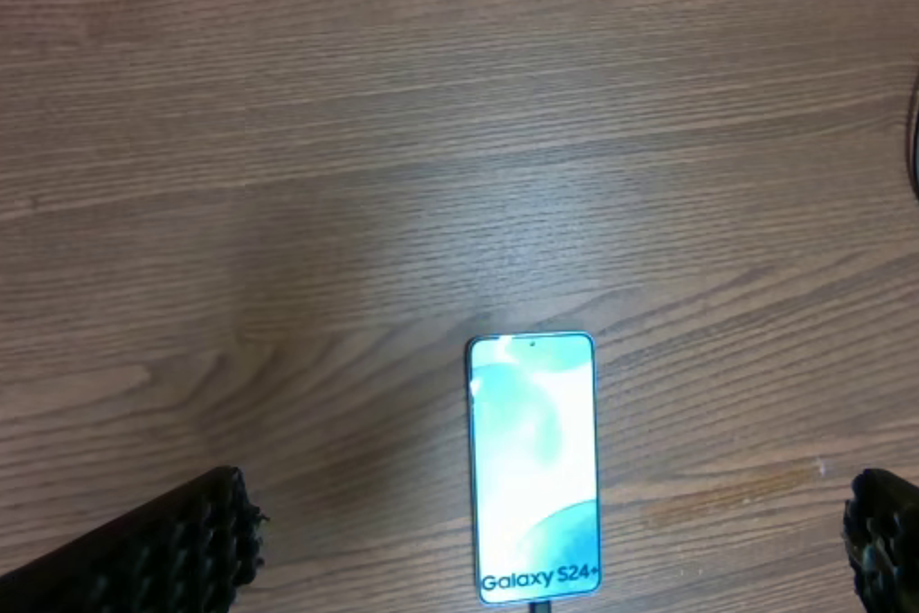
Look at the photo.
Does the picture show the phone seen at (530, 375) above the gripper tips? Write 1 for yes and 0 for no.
1
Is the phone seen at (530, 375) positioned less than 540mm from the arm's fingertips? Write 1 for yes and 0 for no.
1
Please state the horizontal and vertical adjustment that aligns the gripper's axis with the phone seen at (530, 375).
left by 2mm and down by 121mm
